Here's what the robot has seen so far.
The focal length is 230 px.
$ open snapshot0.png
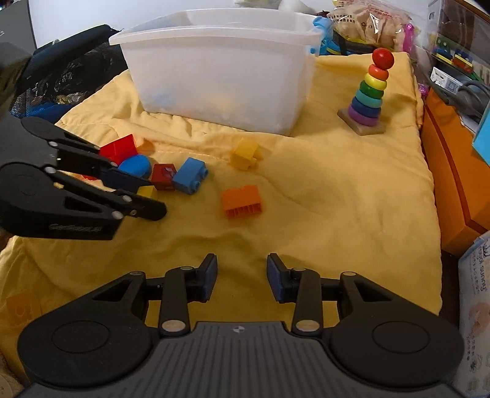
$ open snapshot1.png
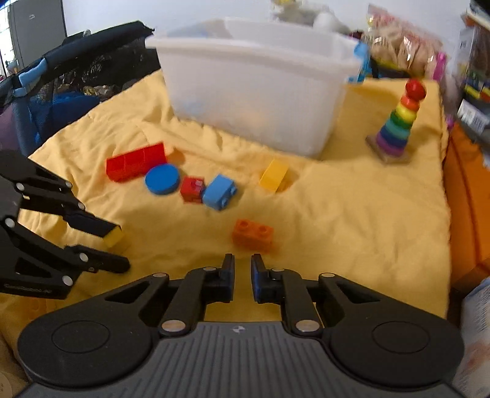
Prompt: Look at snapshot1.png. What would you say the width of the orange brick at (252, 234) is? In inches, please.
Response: Probably around 1.3 in.

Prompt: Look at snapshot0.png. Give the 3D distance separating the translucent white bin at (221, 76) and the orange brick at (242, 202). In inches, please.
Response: Looks like 5.6 in.

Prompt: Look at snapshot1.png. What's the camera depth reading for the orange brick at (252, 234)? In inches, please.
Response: It's roughly 7.1 in from the lens.

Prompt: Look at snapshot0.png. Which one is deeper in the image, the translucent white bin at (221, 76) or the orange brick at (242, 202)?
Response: That's the translucent white bin.

